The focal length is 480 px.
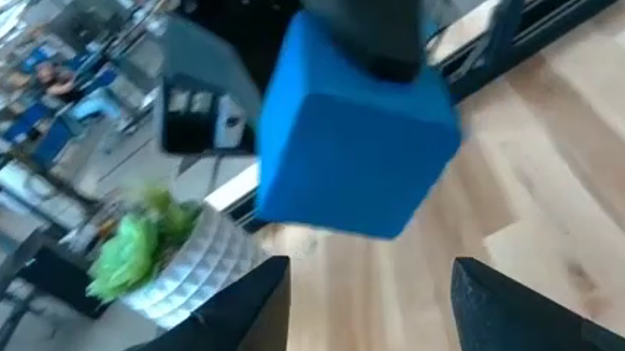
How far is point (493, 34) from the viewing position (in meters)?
0.51

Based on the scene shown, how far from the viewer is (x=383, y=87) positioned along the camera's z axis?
0.260ft

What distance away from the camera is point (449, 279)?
38.9cm

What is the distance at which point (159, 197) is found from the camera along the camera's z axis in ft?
1.65

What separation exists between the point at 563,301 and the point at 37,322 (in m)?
4.21

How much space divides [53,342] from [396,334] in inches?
151.07

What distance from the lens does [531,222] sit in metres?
0.37

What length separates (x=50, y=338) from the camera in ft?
11.85

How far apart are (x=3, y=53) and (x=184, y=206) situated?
5183 mm

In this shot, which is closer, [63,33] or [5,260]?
[5,260]

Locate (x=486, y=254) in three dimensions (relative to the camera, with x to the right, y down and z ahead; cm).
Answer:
(14.2, 6.5, 37.9)

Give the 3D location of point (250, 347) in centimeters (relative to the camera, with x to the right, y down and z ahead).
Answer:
(-0.9, 2.5, 6.8)

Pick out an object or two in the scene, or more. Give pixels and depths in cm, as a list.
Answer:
- blue block (355, 128): 7.7 cm

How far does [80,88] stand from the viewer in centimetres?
505.7

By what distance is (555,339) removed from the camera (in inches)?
2.60

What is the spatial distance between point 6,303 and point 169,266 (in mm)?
3862

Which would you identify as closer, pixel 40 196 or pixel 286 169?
pixel 286 169
